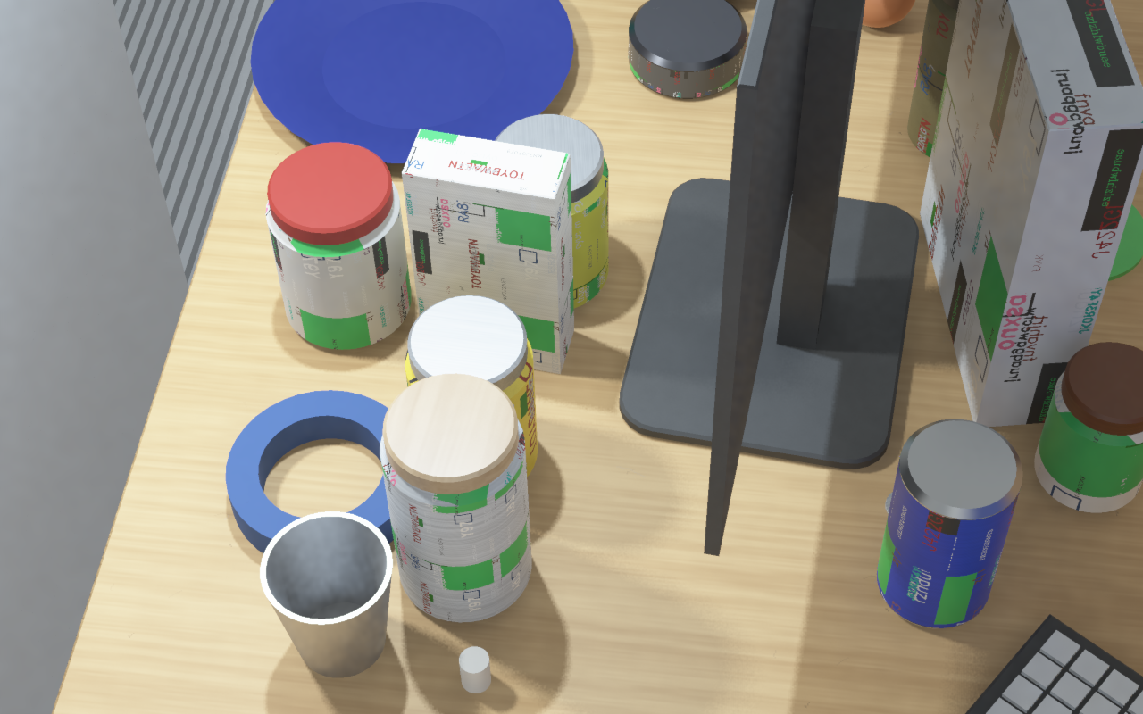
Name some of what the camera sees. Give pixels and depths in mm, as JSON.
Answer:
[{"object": "plate", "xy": [408, 68], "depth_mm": 1411}, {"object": "box", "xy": [495, 232], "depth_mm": 1145}]

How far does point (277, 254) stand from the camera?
120.4 cm

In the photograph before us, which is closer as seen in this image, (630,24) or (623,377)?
(623,377)

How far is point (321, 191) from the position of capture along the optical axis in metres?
1.18

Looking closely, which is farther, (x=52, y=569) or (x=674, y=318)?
(x=52, y=569)

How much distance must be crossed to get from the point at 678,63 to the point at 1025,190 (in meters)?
0.37

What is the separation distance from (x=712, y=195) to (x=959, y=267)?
188 millimetres

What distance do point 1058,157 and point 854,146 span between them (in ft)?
1.14

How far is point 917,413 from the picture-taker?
1215mm

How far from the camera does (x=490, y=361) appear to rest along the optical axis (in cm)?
109.9

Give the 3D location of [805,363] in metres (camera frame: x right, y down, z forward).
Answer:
(0.148, 0.004, 1.229)

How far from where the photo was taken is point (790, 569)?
3.759 ft

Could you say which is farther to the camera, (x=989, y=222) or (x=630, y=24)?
(x=630, y=24)

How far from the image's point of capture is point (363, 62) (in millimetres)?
1415

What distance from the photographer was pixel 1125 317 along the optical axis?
49.65 inches

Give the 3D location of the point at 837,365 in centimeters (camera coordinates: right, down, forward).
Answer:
(16.8, 0.5, 122.7)

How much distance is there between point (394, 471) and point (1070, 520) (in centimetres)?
41.6

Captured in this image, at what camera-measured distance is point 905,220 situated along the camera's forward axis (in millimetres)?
1303
